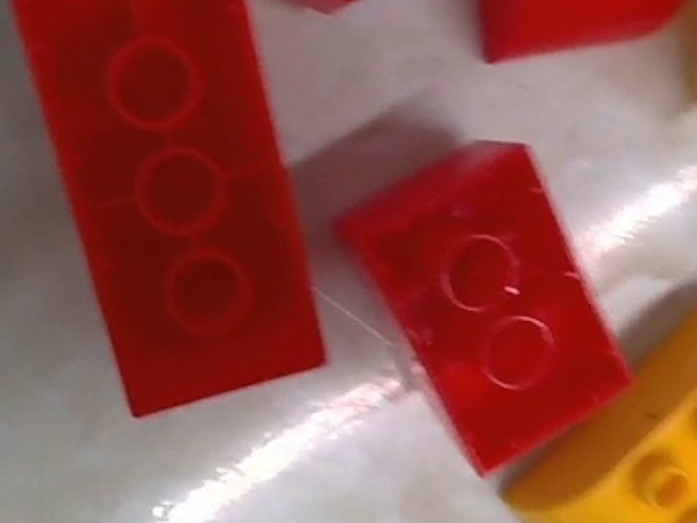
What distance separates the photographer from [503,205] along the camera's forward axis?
13.1 centimetres

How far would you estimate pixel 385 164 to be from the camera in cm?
14.8

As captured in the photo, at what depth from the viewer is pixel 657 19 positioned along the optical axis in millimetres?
143

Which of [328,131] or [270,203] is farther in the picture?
[328,131]

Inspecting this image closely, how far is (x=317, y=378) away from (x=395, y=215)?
0.040 metres

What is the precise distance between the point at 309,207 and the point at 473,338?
1.48 inches

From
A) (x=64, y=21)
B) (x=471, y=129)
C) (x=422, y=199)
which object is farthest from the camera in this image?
(x=471, y=129)

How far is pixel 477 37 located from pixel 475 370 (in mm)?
61

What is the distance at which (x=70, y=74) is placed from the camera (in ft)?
0.367

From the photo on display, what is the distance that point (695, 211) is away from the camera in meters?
0.165

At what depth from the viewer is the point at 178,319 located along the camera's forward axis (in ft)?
0.399

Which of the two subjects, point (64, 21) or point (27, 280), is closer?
point (64, 21)

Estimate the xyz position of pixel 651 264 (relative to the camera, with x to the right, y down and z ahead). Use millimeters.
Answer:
(61, 1, 165)

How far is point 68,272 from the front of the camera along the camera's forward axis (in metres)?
0.138

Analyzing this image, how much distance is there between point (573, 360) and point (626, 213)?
39 millimetres

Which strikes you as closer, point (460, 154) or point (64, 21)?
point (64, 21)

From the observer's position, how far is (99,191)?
116 mm

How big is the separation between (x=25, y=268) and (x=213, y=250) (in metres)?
0.038

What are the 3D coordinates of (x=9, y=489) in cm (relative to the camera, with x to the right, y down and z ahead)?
(-6.1, 4.1, 14.3)

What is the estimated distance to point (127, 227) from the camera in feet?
0.386

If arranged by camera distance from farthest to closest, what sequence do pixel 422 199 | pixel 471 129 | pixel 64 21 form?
1. pixel 471 129
2. pixel 422 199
3. pixel 64 21

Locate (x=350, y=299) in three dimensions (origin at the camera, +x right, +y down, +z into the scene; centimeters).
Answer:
(0.0, 0.7, 15.1)

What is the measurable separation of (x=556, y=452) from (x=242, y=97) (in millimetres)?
97
